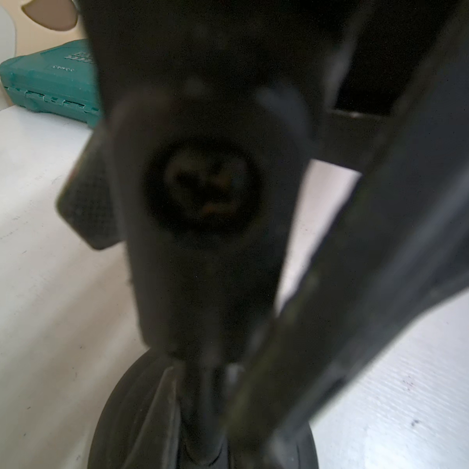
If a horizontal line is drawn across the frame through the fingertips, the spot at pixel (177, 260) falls above it.
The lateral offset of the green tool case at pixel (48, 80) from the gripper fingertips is 21.4 centimetres to the left.
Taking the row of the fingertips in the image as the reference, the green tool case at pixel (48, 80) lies above it.
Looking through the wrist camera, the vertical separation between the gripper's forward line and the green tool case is 10.2 centimetres up.
